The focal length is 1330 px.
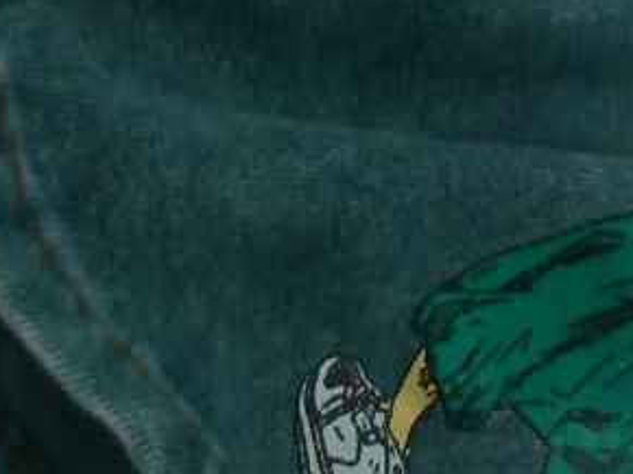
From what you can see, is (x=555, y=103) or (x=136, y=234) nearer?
(x=136, y=234)

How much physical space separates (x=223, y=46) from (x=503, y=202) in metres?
0.052

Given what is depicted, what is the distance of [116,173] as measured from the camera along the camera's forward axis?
0.603 ft

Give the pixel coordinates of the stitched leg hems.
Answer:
(68, 405)

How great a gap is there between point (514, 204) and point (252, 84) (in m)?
0.048

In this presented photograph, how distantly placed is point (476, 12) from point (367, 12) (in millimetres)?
21

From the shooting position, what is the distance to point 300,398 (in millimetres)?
197

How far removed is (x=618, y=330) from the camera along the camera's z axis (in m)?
0.229

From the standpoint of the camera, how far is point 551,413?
22.3cm

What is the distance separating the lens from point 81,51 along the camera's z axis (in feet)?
0.615

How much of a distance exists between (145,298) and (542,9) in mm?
91

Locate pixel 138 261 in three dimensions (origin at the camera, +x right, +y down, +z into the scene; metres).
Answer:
(-0.025, 0.003, 0.184)

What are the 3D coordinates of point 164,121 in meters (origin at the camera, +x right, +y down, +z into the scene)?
(-0.022, -0.017, 0.191)

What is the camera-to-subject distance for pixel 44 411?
0.182 meters

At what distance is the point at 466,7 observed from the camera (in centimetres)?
22.3

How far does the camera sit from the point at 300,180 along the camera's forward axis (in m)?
0.200
